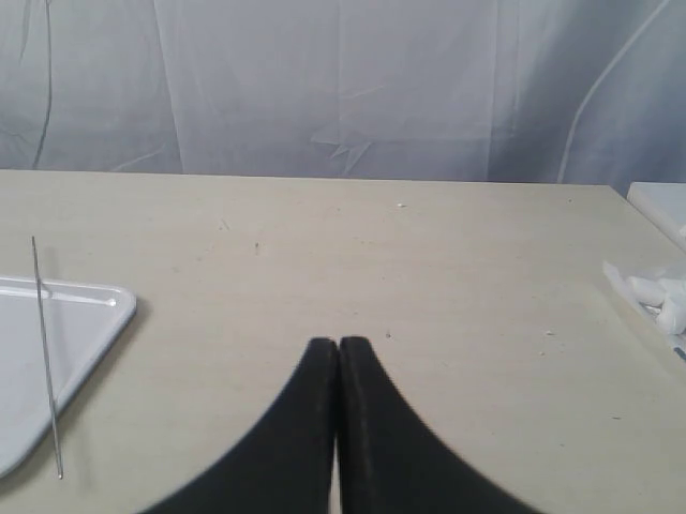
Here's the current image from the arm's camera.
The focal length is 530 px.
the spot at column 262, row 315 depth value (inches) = 17.4
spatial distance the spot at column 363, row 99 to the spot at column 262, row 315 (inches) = 16.9
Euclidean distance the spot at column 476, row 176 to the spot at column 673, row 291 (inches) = 15.5
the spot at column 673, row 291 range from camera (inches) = 18.1
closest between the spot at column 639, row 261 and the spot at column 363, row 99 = spot at column 639, row 261
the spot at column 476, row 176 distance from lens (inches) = 32.3
